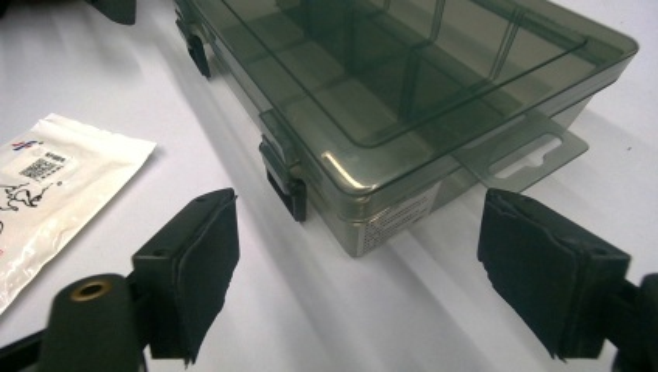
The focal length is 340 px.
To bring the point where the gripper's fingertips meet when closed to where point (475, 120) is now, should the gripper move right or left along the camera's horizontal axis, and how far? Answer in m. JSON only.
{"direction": "right", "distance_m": 0.038}

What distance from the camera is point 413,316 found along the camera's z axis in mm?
117

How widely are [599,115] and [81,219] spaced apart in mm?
251

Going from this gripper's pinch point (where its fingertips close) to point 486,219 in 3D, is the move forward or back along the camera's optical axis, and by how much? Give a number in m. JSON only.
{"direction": "back", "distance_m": 0.022}

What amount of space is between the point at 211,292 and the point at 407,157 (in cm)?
6.3

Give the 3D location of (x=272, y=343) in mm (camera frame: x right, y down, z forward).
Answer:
(-19, 53, 113)

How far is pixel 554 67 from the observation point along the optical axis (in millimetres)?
121

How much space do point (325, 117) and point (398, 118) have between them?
7.5 centimetres

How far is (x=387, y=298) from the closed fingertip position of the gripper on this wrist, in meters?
0.037

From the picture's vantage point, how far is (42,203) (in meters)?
0.146

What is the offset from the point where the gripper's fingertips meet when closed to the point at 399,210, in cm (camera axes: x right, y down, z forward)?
(1.6, 0.2, 0.5)

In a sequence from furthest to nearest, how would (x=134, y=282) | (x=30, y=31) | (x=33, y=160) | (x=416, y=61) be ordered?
(x=30, y=31) → (x=416, y=61) → (x=33, y=160) → (x=134, y=282)

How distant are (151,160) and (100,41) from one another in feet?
0.435

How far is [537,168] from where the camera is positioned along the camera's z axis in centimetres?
10.9

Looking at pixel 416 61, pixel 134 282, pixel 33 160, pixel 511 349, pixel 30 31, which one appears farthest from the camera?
pixel 30 31

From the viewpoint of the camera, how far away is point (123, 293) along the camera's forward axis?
0.056 meters

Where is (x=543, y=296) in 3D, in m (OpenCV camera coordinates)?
(0.046, 0.024, 0.071)

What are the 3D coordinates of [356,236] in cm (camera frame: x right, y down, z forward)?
(0.9, 1.7, 11.2)

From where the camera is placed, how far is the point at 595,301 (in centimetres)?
6.3

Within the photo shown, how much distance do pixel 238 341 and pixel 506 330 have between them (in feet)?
0.298

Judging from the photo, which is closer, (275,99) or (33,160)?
(275,99)

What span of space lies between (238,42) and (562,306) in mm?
136

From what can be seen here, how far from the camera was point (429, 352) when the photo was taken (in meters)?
0.110

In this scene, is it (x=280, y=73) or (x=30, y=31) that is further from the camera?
(x=30, y=31)

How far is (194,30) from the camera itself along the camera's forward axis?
0.589ft

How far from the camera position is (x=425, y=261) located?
12.9 cm

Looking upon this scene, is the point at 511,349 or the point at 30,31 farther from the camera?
the point at 30,31
